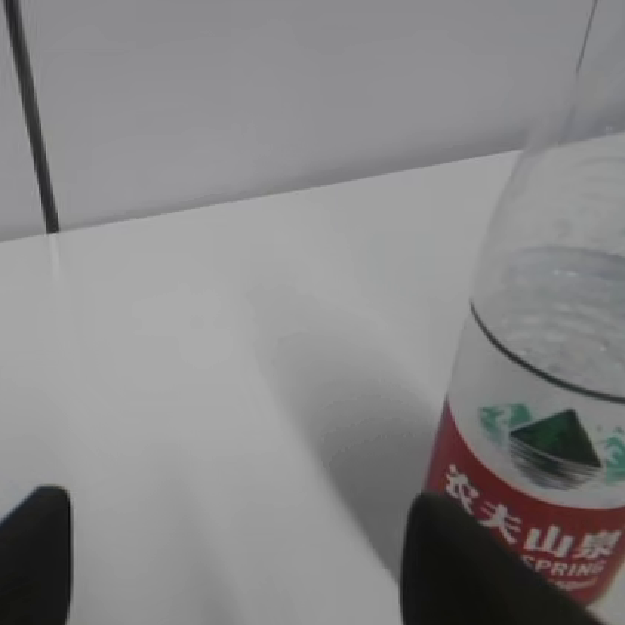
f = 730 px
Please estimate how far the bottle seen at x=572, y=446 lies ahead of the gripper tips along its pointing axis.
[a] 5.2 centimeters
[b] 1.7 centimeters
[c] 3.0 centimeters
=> a
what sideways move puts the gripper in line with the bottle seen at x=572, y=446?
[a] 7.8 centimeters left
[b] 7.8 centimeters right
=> b
